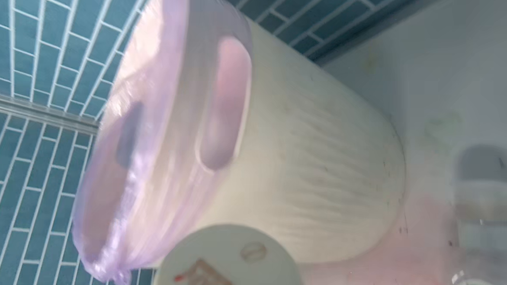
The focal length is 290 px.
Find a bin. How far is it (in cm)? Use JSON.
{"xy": [235, 138], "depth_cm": 21.3}
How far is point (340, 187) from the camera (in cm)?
28.3
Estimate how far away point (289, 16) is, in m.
0.46
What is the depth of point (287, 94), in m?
0.24
